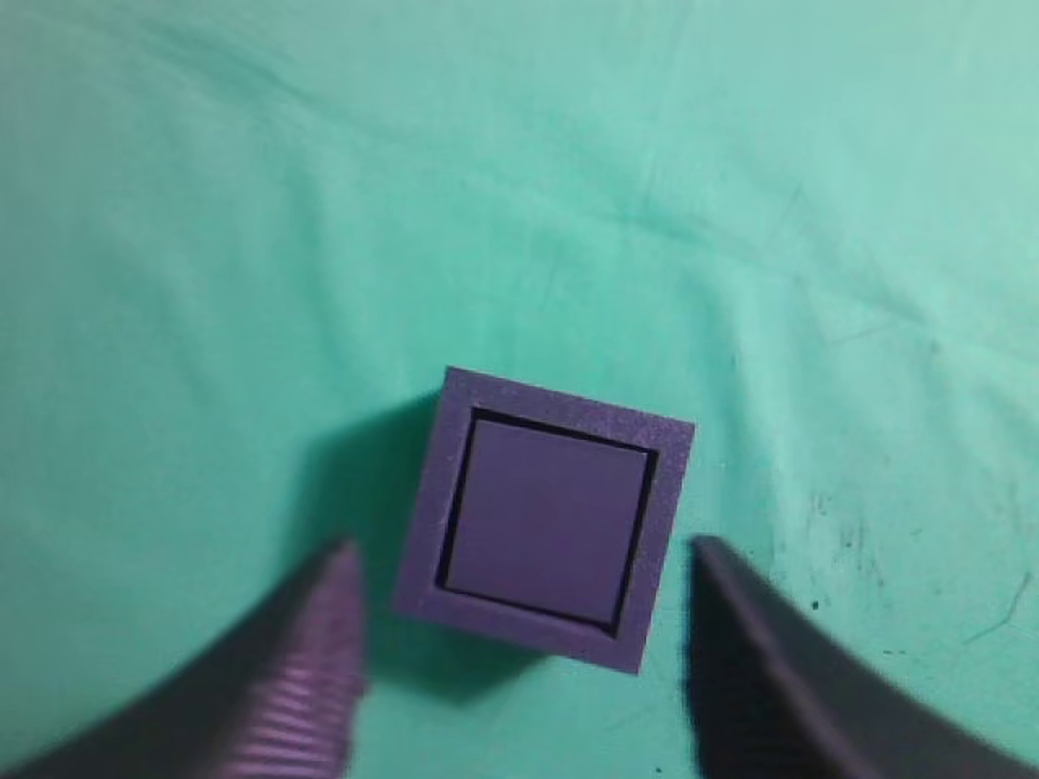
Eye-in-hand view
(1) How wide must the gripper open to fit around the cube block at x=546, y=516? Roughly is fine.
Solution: Roughly 8 cm.
